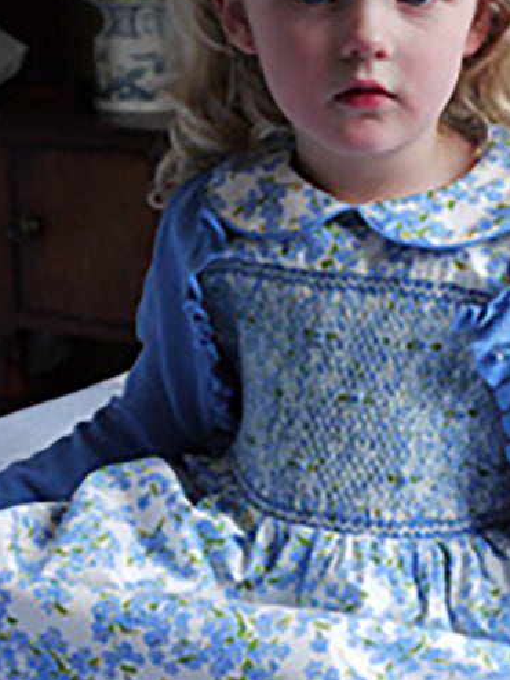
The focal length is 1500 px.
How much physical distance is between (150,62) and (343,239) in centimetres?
143

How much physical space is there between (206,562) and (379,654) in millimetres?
154

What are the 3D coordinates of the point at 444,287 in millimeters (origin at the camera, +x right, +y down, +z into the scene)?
(127, -35, 1004)

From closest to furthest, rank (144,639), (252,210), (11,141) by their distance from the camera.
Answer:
(144,639), (252,210), (11,141)

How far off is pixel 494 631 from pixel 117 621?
247mm

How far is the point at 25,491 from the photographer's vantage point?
1145 millimetres

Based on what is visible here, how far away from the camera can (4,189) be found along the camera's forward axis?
239 cm

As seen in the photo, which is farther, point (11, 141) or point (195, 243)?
point (11, 141)

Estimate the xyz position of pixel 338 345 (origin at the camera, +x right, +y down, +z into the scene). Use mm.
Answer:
(57, 4, 1025)

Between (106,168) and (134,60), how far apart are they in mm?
223

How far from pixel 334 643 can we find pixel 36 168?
62.5 inches

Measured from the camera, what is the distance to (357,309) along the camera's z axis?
1021 millimetres

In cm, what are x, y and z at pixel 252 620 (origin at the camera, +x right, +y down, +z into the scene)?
(0, 16, 88)

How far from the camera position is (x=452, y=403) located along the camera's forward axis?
3.34ft

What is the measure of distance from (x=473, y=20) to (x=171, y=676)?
51 cm

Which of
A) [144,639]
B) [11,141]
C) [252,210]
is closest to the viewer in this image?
[144,639]

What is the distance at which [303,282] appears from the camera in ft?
3.42

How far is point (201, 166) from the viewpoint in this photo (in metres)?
1.19

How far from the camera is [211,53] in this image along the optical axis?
1.17 meters

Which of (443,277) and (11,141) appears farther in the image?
(11,141)

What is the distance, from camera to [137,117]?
2352mm

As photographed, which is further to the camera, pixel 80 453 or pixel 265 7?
pixel 80 453

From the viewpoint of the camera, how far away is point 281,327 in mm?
1056
